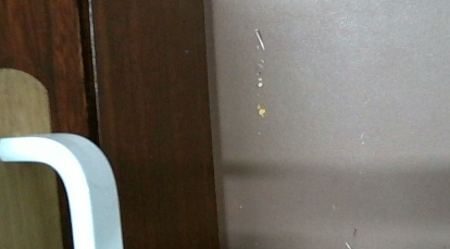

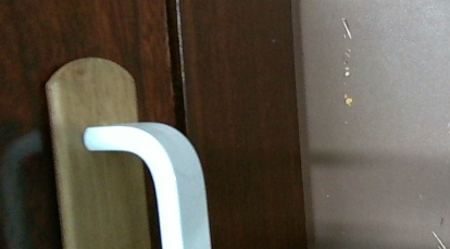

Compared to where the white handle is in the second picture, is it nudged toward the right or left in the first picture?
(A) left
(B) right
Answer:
(A)
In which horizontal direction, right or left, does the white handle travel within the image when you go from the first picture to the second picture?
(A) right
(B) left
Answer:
(A)
